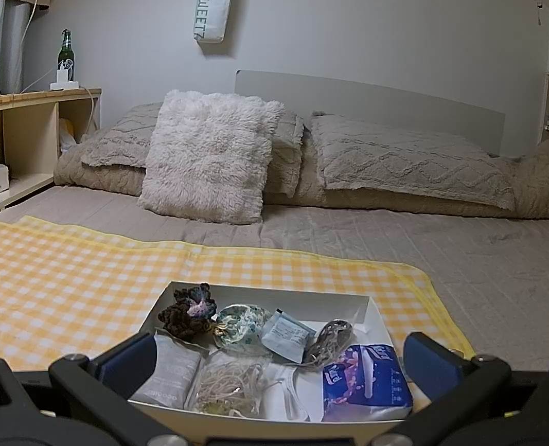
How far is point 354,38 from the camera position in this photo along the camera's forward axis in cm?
136.6

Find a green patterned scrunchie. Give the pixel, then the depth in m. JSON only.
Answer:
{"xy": [242, 321], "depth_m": 0.517}

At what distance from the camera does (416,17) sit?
4.354ft

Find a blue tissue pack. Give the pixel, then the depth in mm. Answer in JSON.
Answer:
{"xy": [365, 382], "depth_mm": 358}

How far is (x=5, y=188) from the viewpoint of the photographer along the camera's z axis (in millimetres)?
951

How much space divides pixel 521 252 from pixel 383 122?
30.80 inches

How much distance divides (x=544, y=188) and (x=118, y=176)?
59.10 inches

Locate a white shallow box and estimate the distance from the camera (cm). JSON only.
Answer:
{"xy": [370, 305], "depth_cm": 56.6}

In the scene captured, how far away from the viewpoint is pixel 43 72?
137.2 cm

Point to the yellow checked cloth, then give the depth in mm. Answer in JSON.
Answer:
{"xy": [43, 269], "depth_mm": 649}

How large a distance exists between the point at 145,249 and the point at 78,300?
231mm

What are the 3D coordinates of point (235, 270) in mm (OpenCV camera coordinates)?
(-77, 93, 745)

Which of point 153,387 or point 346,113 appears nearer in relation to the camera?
point 153,387

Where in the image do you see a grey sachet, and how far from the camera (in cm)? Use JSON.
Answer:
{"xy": [170, 372], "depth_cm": 41.3}

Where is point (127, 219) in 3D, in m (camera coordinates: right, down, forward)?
(-0.389, -0.012, 0.963)

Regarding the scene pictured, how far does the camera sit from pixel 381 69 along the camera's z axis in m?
1.41

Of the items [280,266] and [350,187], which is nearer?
[280,266]

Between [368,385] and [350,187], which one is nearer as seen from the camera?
[368,385]

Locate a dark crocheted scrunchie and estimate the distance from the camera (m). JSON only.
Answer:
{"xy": [189, 311], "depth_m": 0.502}

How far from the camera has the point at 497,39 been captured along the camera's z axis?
133.7 centimetres

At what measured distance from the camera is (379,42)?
1.37 m

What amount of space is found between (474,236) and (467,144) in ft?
1.64

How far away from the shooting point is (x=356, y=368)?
15.95 inches
